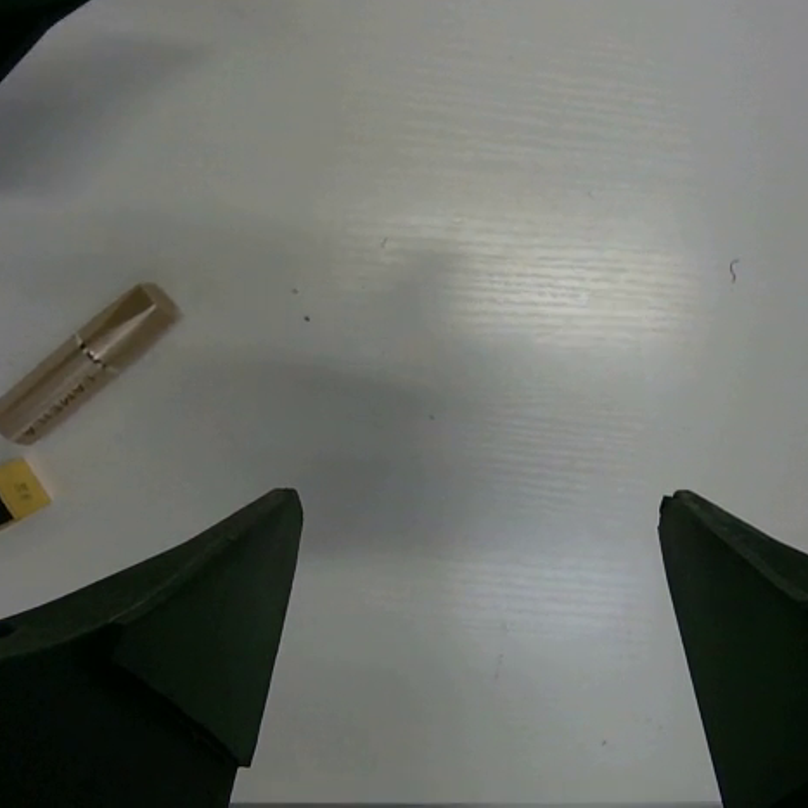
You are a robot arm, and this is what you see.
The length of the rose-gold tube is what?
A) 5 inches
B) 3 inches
B
